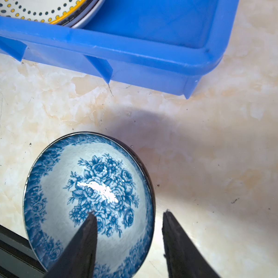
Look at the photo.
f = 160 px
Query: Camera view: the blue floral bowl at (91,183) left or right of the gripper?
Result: left
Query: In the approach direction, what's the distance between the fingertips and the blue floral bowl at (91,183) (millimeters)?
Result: ~66 millimeters
